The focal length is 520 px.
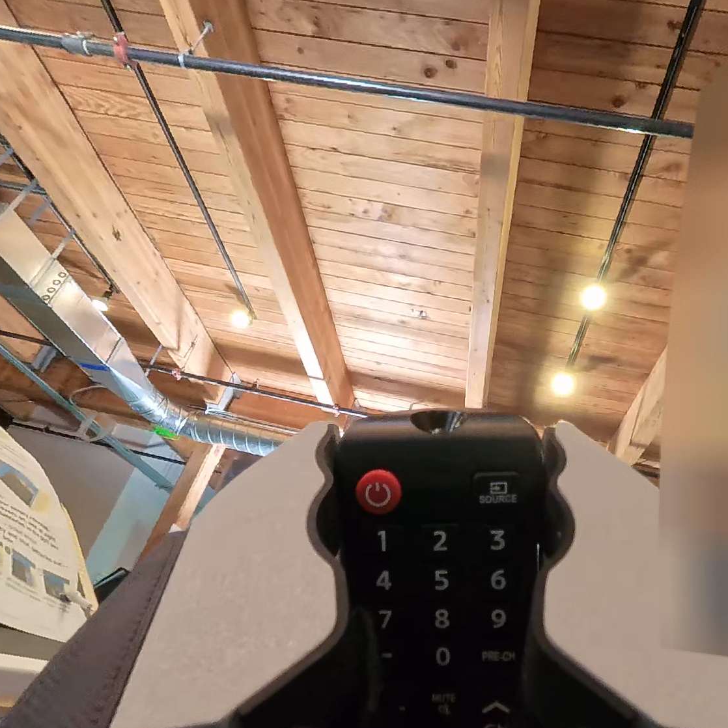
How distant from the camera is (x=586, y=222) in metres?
2.817

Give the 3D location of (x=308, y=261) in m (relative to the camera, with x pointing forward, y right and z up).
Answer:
(3.640, -0.313, 0.598)

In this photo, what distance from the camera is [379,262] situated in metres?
3.587

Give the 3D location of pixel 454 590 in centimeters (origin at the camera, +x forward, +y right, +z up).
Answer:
(10.5, 2.0, -5.0)

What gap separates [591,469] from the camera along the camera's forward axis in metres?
0.097

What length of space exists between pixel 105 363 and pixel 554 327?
3198 mm

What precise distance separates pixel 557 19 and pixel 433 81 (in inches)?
22.43

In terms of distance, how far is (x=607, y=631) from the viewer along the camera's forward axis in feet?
0.203

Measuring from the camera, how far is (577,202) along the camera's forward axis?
9.040ft

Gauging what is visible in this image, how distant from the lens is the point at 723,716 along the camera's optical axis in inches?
1.94

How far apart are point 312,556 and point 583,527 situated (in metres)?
0.046

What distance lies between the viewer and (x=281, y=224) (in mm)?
3243

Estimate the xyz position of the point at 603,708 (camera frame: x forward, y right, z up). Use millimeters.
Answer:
(54, 29, -42)

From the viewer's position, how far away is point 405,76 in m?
2.645

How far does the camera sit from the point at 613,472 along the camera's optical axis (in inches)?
3.75
